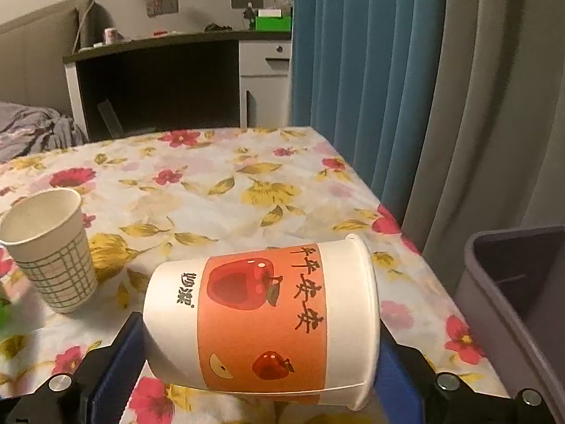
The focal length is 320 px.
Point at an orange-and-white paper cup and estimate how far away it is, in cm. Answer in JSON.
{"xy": [263, 321], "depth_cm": 9.8}
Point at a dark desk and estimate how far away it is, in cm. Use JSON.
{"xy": [161, 78], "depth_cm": 131.9}
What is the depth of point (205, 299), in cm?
10.6
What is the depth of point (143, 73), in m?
1.32
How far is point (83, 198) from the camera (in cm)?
35.6
